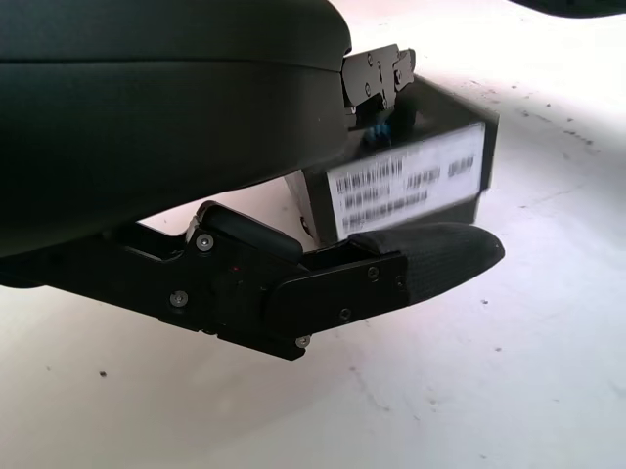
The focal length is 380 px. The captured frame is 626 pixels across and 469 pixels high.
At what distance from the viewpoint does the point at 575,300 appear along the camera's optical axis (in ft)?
0.51

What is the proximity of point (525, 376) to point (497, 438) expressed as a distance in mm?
26

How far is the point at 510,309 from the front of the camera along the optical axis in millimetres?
157

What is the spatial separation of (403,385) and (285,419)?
4.6 centimetres

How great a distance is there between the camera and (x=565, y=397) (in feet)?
0.43

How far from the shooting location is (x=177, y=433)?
0.14 m

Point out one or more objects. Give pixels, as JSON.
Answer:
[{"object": "white barcode label", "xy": [407, 180]}]

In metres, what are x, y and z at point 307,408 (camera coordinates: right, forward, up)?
(-0.002, 0.141, -0.066)

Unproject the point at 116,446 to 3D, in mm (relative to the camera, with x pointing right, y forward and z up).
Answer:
(-73, 141, -80)

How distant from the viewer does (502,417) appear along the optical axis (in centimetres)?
13.1

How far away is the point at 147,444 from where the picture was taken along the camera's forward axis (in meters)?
0.14

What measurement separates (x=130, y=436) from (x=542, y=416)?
0.485ft

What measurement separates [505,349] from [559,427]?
0.03 m

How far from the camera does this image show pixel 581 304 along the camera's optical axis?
154mm

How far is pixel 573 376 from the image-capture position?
136 mm
